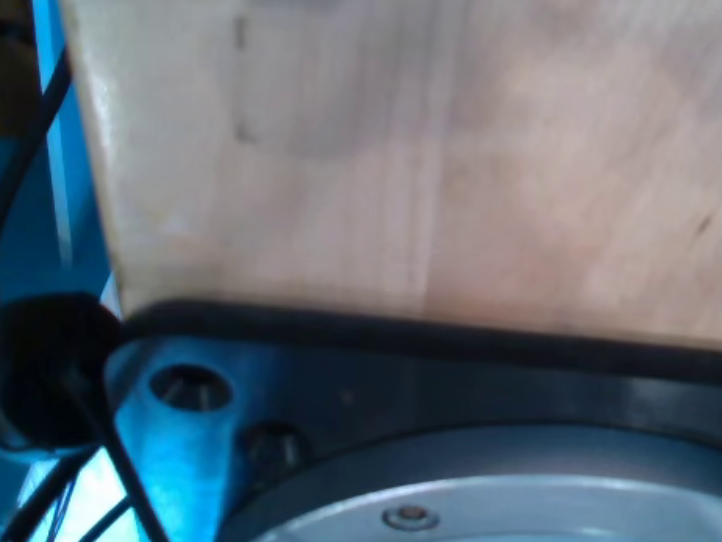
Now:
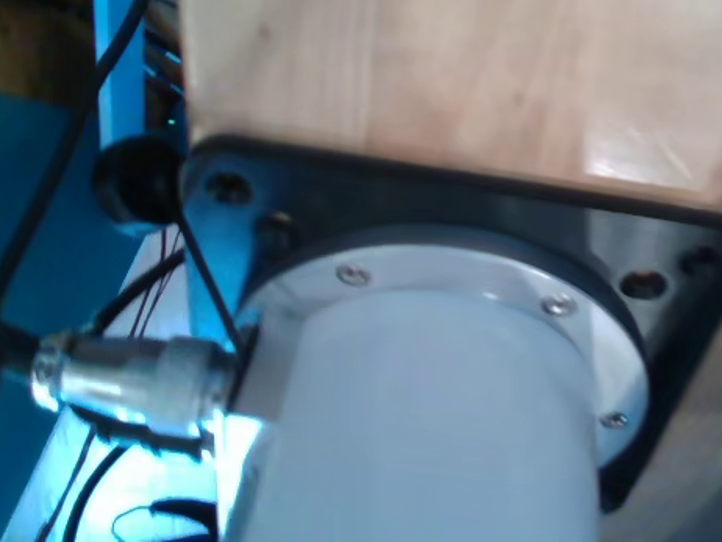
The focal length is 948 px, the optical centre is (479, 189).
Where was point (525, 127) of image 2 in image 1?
[707, 268]
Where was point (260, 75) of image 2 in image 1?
[236, 206]
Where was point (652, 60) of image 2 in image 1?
out of view
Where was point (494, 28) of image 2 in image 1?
[673, 110]
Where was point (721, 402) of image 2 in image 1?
out of view
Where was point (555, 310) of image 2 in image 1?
out of view
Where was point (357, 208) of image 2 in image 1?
[410, 406]
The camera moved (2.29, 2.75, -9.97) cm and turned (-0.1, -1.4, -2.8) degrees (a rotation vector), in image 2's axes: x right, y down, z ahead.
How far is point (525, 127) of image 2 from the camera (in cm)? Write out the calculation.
In image 1: (707, 268)
Lens distortion: small
With the camera's turn undone = (707, 268) rotated by (0.1, 1.4, 2.8) degrees = (727, 278)
Disparity in x = 727 - 525 = 202 px
Pixels from centre = 727 - 479 = 248 px
Depth = (focal length × move right - pixels from centre × move ahead) / disparity = (948 × 2.29 - 248 × (-9.97)) / 202 = (2170.92 - (-2472.56)) / 202 = 4643.48 / 202 = 23.0 cm
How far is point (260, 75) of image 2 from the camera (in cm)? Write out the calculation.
In image 1: (236, 206)
Lens distortion: small
With the camera's turn undone = (236, 206) rotated by (0.1, 1.4, 2.8) degrees = (260, 193)
Disparity in y = 193 - 75 = 118 px
Pixels from centre = 193 - 189 = 4 px
Depth = (focal length × move down - pixels from centre × move ahead) / disparity = (948 × 2.75 - 4 × (-9.97)) / 118 = (2607 - (-39.88)) / 118 = 2646.88 / 118 = 22.4 cm
